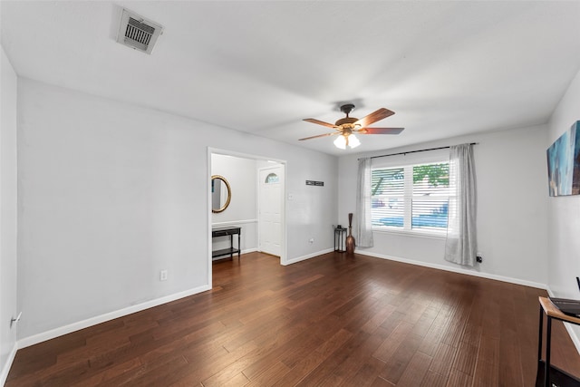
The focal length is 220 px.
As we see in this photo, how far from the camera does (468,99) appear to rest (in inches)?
100

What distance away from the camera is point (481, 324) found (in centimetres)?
245

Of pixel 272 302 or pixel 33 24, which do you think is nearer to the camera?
pixel 33 24

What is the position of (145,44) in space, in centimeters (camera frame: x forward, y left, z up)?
(164, 108, 111)

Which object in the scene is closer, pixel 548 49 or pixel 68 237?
pixel 548 49

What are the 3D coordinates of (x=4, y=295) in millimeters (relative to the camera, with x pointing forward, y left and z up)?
(1714, 2233, -800)

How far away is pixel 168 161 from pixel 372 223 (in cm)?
453

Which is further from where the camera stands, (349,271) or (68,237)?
(349,271)

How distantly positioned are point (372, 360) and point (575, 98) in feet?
9.85

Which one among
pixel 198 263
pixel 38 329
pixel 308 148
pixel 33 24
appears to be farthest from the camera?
pixel 308 148

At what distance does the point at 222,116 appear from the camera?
312 cm

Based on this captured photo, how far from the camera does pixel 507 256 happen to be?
371 centimetres

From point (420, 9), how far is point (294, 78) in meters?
1.09

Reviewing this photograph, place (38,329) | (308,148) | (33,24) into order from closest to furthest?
(33,24)
(38,329)
(308,148)

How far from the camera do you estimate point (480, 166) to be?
3955 millimetres

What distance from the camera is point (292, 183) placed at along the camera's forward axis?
4.80 m

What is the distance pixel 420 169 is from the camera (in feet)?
15.3

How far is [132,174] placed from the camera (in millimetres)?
2715

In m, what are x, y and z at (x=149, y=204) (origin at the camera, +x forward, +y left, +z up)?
(2.85, 1.82, -0.14)

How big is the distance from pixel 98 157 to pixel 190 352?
2.30 meters

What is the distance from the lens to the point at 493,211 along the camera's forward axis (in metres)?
3.84

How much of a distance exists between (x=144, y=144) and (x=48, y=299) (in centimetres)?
188

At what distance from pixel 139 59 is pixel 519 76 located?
3.43 metres
